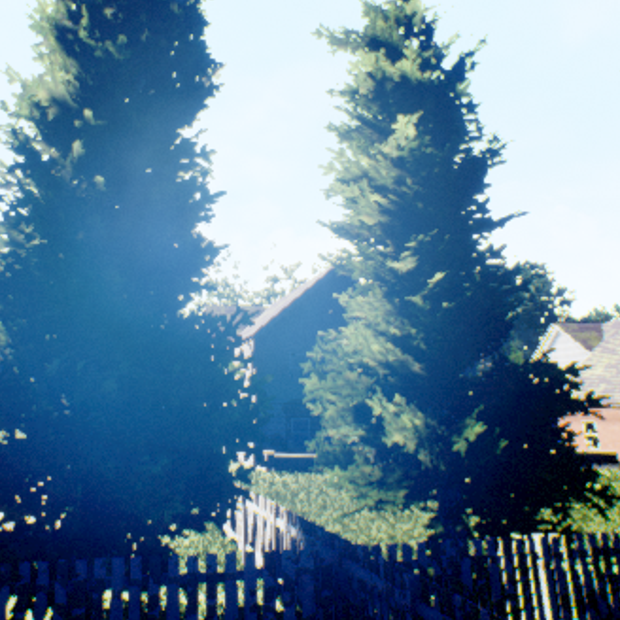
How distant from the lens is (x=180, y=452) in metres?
8.13

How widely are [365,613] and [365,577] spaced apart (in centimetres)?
43

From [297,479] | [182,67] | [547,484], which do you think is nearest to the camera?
[182,67]

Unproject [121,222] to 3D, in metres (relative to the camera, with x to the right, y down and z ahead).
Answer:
(-2.70, -1.26, 8.29)

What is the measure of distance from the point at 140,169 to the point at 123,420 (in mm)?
3809

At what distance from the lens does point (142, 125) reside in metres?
9.91

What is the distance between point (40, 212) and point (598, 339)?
62833mm

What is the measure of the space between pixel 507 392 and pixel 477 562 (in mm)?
3095

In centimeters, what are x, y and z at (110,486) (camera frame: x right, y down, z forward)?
(-245, 209, 749)

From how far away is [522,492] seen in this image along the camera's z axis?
1194cm

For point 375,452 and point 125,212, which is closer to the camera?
point 125,212

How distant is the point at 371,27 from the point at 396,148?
3140 millimetres

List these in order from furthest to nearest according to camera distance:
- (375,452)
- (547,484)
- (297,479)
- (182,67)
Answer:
(297,479) → (375,452) → (547,484) → (182,67)

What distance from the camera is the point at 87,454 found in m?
7.45

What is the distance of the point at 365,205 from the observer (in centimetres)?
1189

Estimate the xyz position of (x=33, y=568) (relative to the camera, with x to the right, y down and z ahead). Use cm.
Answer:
(-349, 317, 775)

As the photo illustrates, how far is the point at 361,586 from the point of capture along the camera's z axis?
24.9 feet

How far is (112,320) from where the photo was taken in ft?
27.2

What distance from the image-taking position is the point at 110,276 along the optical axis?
26.4ft

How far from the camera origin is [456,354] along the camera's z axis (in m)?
12.8

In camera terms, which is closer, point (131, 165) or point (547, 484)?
point (131, 165)

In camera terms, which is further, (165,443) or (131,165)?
(131,165)

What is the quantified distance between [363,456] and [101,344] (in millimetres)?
5627
